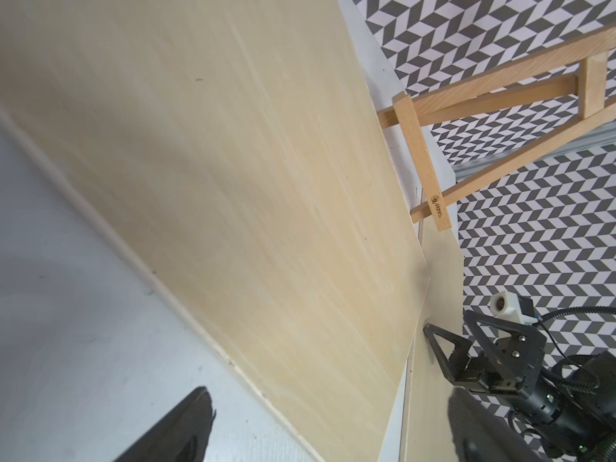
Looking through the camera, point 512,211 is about 27.4in away.
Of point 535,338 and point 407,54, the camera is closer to point 535,338.
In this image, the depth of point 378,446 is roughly 10.6in.
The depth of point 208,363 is 6.1in.
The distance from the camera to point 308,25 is 9.8in.
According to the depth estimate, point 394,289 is 13.6in from the camera.
